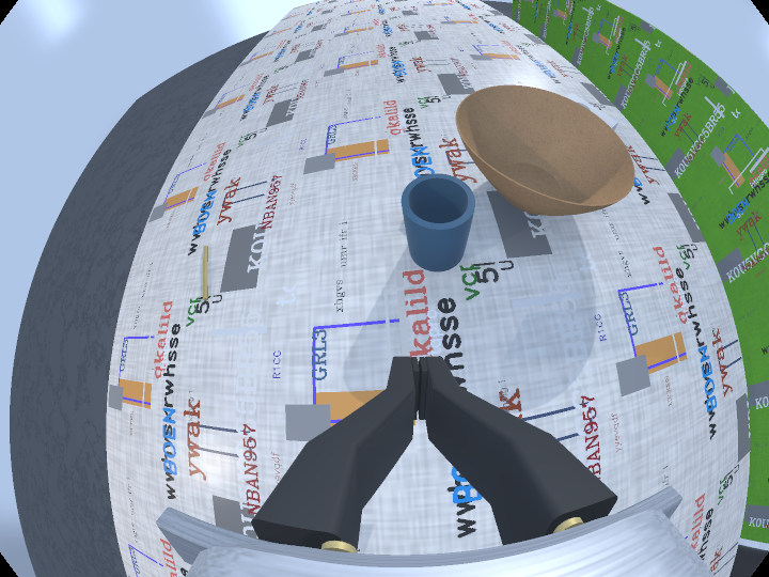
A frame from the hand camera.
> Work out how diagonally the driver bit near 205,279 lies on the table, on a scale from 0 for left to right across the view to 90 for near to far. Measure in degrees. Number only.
72
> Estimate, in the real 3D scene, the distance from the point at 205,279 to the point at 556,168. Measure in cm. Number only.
32.8
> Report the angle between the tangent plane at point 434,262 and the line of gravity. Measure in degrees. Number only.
2
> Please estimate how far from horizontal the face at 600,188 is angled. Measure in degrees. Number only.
56
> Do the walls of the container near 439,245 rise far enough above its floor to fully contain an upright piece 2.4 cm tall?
Yes.
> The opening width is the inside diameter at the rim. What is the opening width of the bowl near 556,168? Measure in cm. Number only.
13.7
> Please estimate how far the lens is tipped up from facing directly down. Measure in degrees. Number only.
25
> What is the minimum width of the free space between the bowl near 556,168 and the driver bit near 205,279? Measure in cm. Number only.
23.0
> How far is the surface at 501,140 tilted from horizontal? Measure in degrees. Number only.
53
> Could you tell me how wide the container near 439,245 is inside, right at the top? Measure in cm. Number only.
3.5
